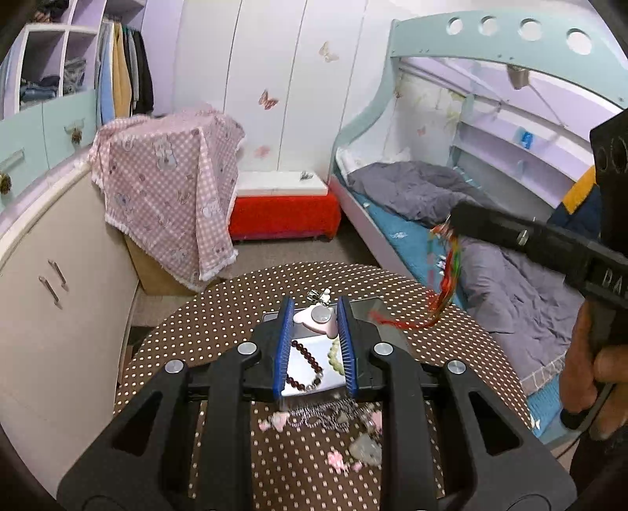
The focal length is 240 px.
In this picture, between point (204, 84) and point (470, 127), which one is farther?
point (470, 127)

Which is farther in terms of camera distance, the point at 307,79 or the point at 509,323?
the point at 307,79

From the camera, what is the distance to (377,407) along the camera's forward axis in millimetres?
228

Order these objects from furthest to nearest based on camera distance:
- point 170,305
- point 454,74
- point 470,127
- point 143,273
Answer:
point 470,127
point 454,74
point 170,305
point 143,273

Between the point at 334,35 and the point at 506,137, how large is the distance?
4.684ft

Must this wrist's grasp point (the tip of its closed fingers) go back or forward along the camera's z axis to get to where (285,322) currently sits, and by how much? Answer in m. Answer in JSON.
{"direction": "back", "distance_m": 0.032}

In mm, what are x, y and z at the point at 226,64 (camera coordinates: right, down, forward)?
(-535, -1074, 1094)

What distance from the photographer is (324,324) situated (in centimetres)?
11.9

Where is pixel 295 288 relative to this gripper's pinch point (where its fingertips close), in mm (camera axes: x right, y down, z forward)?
(-29, 34, 233)

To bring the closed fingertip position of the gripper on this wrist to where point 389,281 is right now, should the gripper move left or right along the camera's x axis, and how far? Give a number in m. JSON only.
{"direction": "right", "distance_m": 0.128}

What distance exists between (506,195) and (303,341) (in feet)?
6.276

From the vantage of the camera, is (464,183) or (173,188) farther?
(464,183)

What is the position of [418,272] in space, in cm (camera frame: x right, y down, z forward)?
(41.1, 11.6, 89.7)

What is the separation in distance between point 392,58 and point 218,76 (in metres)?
1.163

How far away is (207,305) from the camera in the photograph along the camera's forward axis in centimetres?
30.9

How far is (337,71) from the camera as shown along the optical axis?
129.9cm

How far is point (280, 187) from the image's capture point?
4.623ft

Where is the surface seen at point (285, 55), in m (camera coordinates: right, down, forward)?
(-0.185, -1.157, 1.156)

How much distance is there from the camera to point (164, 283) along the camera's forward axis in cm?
103.6

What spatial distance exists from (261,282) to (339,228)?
1461 millimetres

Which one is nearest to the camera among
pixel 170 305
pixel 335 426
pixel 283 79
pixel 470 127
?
pixel 335 426

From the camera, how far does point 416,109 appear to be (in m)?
1.574

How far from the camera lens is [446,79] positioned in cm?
141.0

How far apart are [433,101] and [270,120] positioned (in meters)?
1.303

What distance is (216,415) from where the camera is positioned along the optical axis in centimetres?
4.7

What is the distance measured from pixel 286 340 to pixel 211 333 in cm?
23.4

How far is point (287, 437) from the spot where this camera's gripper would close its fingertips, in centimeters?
17.5
